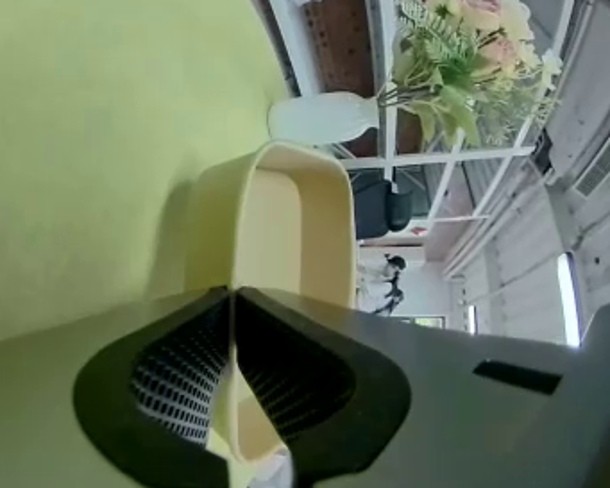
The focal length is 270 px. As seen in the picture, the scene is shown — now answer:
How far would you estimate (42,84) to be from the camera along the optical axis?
6.0 cm

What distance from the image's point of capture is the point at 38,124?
6.3 centimetres

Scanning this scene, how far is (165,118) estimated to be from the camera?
134 mm

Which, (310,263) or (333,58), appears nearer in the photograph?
(310,263)

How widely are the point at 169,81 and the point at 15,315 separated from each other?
5.94 inches

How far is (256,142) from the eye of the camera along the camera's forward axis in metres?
0.273

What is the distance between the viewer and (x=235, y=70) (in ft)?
0.714

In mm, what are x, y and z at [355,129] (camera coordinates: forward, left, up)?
(307, -64, 131)

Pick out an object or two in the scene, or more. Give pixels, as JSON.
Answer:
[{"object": "container", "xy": [296, 218]}]

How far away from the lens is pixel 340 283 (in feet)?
0.642

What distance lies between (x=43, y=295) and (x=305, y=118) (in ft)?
0.975

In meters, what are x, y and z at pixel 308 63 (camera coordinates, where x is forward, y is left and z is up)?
(1.292, -0.067, 0.976)

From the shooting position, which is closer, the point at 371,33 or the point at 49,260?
the point at 49,260

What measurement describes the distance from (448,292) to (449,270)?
38.6 centimetres

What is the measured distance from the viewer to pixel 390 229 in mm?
2032

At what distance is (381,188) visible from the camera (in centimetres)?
177.4

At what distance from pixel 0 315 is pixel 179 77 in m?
0.165

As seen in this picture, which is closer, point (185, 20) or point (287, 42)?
point (185, 20)
